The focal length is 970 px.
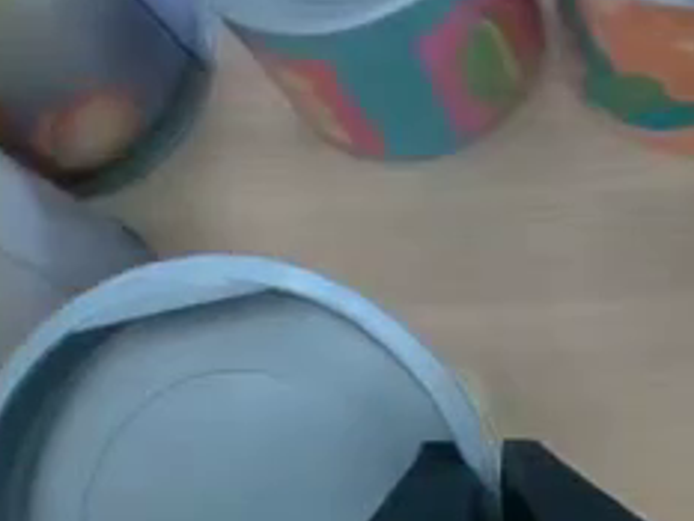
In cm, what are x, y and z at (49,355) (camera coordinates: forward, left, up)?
(11.5, 3.5, -1.1)

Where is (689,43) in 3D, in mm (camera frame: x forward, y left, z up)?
(156, -56, 35)

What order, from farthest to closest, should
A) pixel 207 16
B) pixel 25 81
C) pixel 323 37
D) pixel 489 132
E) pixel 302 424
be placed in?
pixel 207 16 → pixel 489 132 → pixel 25 81 → pixel 323 37 → pixel 302 424

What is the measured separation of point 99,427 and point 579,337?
0.359 feet

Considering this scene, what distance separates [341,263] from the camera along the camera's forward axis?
0.706 feet

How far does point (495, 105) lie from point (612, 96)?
0.026 metres

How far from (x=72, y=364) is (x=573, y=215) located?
11.9 centimetres

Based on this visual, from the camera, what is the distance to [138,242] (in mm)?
223

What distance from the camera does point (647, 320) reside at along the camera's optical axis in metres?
0.192

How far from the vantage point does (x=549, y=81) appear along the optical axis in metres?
0.212

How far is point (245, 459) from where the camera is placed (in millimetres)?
113

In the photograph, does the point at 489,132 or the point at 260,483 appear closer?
the point at 260,483

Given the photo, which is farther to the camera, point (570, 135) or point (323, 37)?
point (570, 135)

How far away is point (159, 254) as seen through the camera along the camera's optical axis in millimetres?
229

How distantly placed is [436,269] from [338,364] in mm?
100

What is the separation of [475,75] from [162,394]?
0.101 metres

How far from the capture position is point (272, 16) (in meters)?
0.172

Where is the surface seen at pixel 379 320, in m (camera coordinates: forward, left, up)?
(0.106, -0.004, -0.007)

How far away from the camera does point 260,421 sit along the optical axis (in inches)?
4.46

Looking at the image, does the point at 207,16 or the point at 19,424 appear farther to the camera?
the point at 207,16

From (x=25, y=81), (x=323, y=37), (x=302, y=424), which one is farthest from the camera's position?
(x=25, y=81)

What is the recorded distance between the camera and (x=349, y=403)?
11.0cm

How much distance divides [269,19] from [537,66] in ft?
0.222
